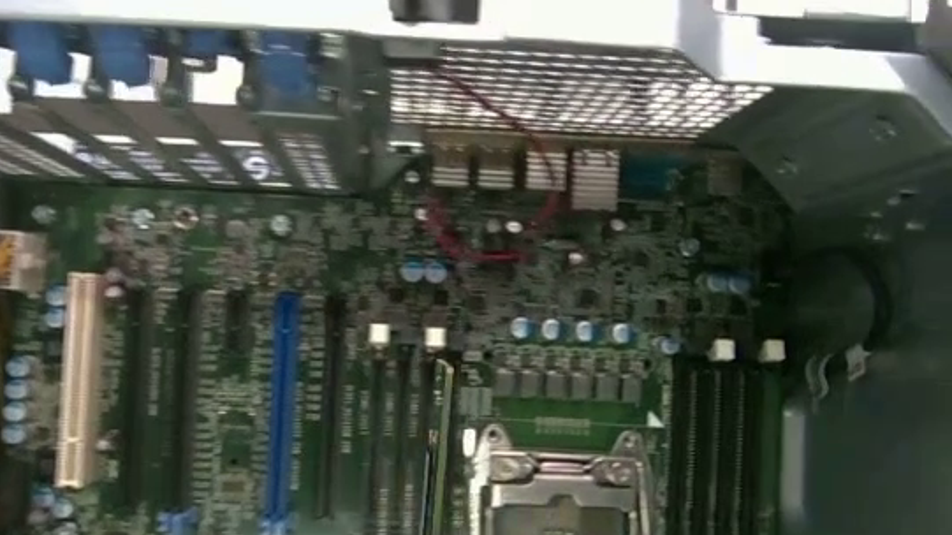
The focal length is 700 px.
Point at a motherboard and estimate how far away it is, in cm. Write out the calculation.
Location: (268, 389)
Edges: (10, 448), (776, 409)
Apparent size = √((776 − 10)² + (448 − 409)²) = 767 px
Physical size ≈ 32.1 cm
Distance = focal length × physical size / apparent size = 700 × 32.1 / 767 = 29.3 cm
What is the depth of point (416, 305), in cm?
29.0
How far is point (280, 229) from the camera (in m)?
0.291
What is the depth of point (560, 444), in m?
0.288
